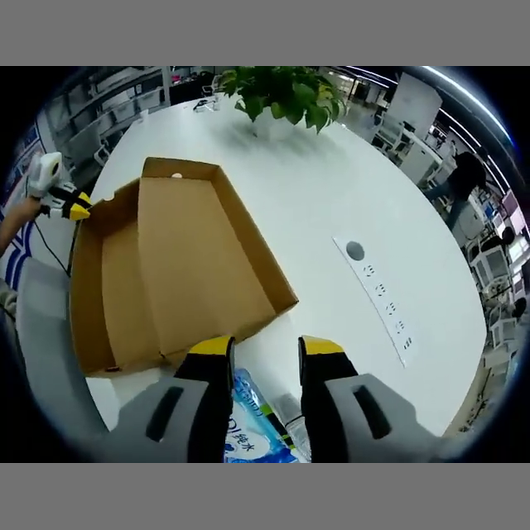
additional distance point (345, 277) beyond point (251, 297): 47 millimeters
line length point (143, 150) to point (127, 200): 425 millimeters
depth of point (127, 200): 241 millimeters
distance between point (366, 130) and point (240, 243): 4397 millimeters
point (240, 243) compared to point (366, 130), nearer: point (240, 243)
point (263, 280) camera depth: 238 millimeters
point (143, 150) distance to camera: 442 millimeters
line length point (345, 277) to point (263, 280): 138 millimeters
